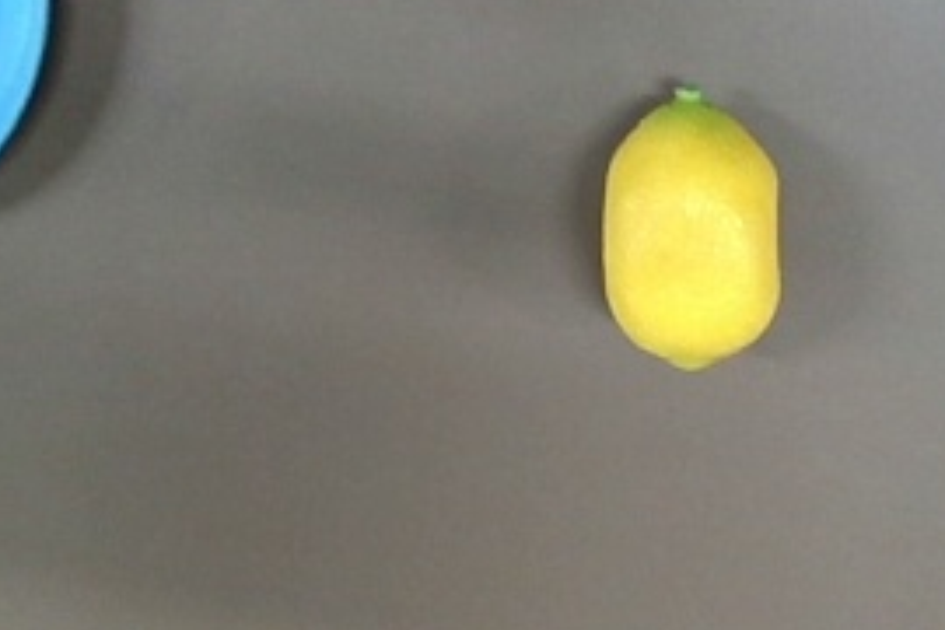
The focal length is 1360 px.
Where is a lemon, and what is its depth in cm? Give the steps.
Location: (691, 194)
Edge pixels: (691, 89), (691, 369)
Span in the image = 369 - 89 = 280 px
Physical span ≈ 9.1 cm
Distance from the camera = focal length * physical span / span in the image = 1360 * 9.1 / 280 = 44.2 cm
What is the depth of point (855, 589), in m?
0.502
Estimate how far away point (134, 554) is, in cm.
54.3
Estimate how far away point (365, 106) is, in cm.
48.5
